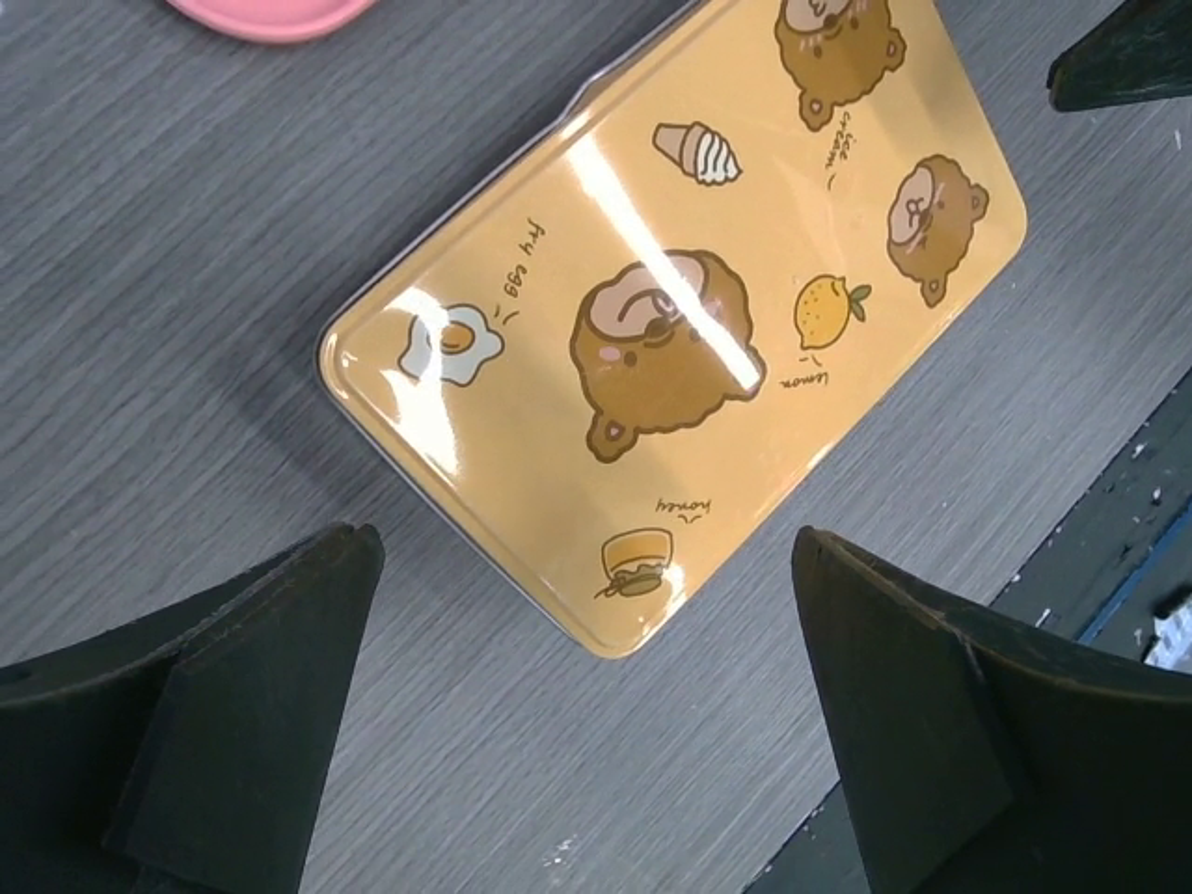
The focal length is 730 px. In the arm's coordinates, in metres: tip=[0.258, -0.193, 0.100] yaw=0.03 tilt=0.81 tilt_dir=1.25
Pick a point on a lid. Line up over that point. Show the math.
Lid: pixel (636, 339)
Going straight down, the gripper lands at: (536, 509)
Offset right in the image ≈ 0.024 m
Offset up in the image ≈ 0.041 m
Image right, in the arm's axes = (cos(yaw), sin(yaw)) = (cos(0.03), sin(0.03)) = (1.000, 0.030)
Image up, in the arm's axes = (-sin(yaw), cos(yaw)) = (-0.030, 1.000)
Move = offset right × image right + offset up × image up = 0.024 × (1.000, 0.030) + 0.041 × (-0.030, 1.000) = (0.023, 0.042) m
Target = tip + move = (0.258, -0.193) + (0.023, 0.042) = (0.281, -0.151) m
Length of the move = √(0.023² + 0.042²) = 0.048 m
Lined up already (within 0.02 m)? 0.048 ≥ 0.02, so no
